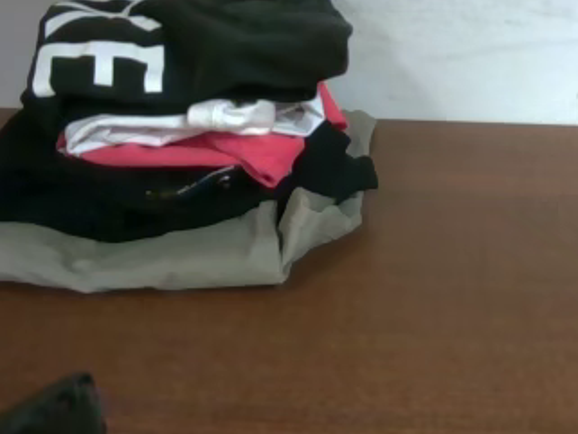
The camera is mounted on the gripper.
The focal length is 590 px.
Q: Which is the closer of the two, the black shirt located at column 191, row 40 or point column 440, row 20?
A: The black shirt located at column 191, row 40
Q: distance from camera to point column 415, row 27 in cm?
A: 55.9 centimetres
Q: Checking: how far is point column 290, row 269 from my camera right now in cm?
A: 41.1 centimetres
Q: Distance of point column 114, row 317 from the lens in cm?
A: 38.7 centimetres
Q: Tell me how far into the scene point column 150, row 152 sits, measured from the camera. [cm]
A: 42.0 centimetres
